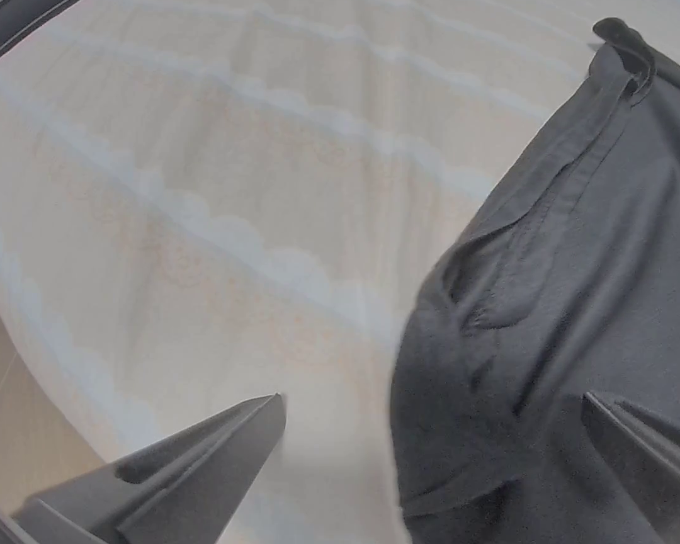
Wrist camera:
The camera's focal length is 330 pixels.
* **estimated depth of pixel (345, 501):** 0.09 meters.
* **measured depth of pixel (227, 316):** 0.12 meters.
* **closest to lens, pixel (510, 457) or pixel (324, 84):** Pixel (510, 457).
* **pixel (371, 360) vs pixel (142, 169) farther:** Pixel (142, 169).
* **pixel (371, 360) / pixel (345, 501) distance:** 0.04 meters.
* **camera range to pixel (214, 161):** 0.15 meters.
